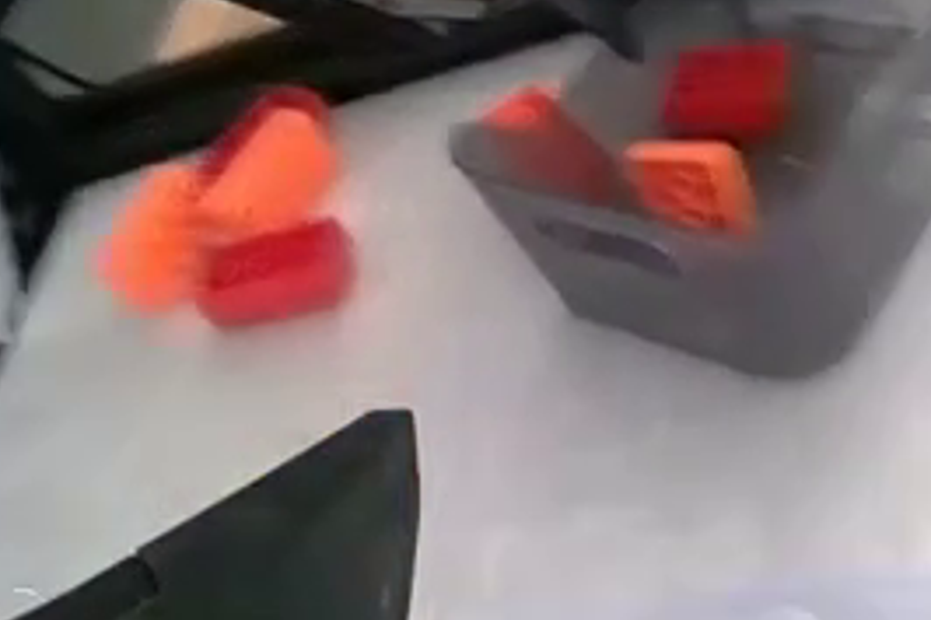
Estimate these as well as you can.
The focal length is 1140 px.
Prompt: Confirm or deny: the small red block near 278,274 is wider than 0.017 metres. Yes or no?
Response: Yes

Prompt: What's the camera's distance to the small red block near 278,274? No need to be exact. Answer in a sentence.
Response: Along the camera's viewing axis, the small red block near 278,274 is 0.47 metres out.

Prompt: The small red block near 278,274: how long? No need to be exact. Answer in a sentence.
Response: The actual length of the small red block near 278,274 is close to 0.07 metres.

